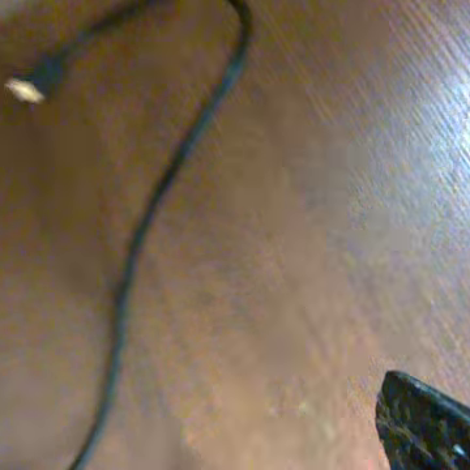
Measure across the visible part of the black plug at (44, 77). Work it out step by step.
Actual size ~ 3.4 cm
Edge pixels: (15, 97), (65, 64)
Size in pixels = sqrt((65 - 15)**2 + (97 - 64)**2) = 60 px
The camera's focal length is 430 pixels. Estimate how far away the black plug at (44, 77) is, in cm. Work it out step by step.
Distance = focal length * actual size / size in pixels = 430 * 3.4 / 60 = 24.4 cm
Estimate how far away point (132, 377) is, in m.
0.20
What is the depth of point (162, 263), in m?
0.21
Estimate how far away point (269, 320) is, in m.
0.19
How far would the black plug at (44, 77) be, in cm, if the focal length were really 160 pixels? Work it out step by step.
Distance = focal length * actual size / size in pixels = 160 * 3.4 / 60 = 9.1 cm
